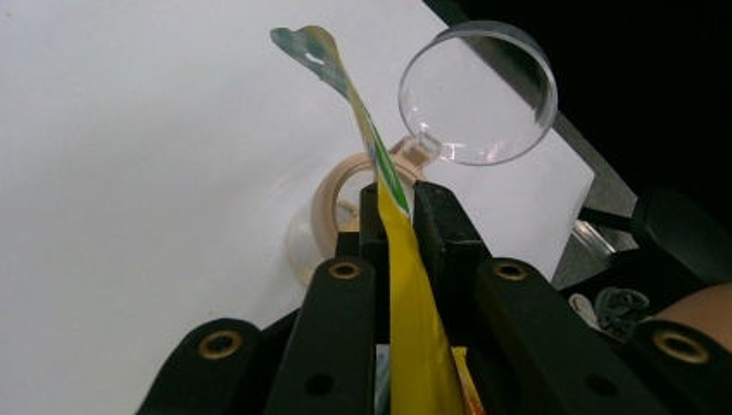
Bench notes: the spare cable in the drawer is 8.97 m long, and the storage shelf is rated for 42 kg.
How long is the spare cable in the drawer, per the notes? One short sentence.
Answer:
The spare cable is 8.97 m long.
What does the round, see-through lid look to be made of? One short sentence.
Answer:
It looks like clear plastic.
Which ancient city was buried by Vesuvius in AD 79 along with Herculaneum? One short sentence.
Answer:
Pompeii was buried by that eruption.
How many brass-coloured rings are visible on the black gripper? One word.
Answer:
Four
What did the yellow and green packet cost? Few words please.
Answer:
Can't tell from the photo.
Which is closer to where the photo was taken from, the spot at (401, 35) or the snack bag at (406, 286)?
Answer:
The snack bag at (406, 286)
